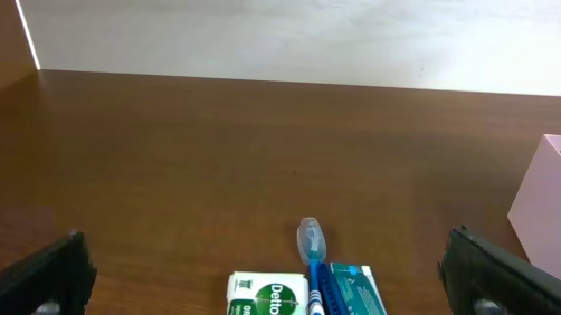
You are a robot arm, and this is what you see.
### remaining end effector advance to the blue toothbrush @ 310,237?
15.3 centimeters

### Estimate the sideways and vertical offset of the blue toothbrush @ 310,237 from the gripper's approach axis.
3.3 centimeters right, then 14.2 centimeters down

